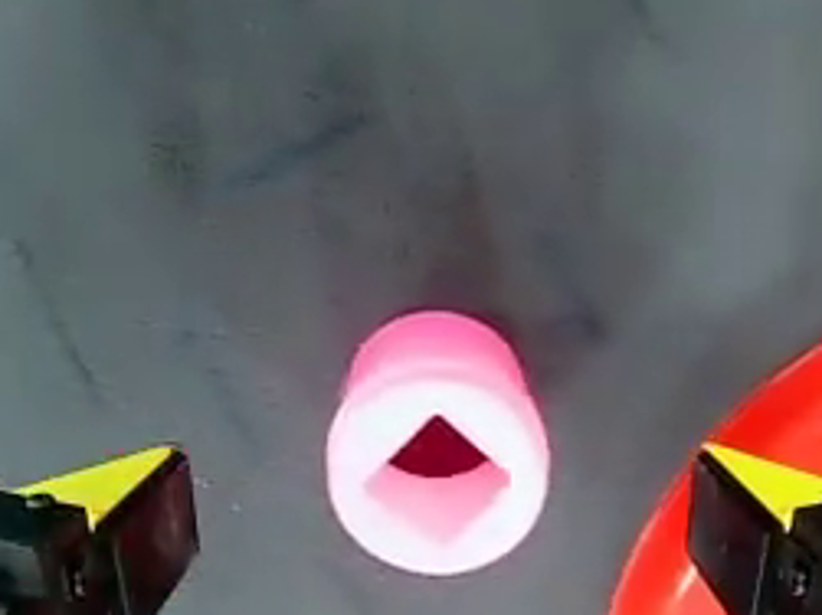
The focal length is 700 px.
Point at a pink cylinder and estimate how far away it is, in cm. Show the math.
Pixel: (473, 508)
Edge pixels: (329, 443), (545, 443)
Size in the image = 545 - 329 = 216 px
True size: about 3.3 cm
Depth = focal length * true size / size in the image = 700 * 3.3 / 216 = 10.7 cm
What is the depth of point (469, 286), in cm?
14.9
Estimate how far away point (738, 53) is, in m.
0.151
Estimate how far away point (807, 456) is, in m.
0.139
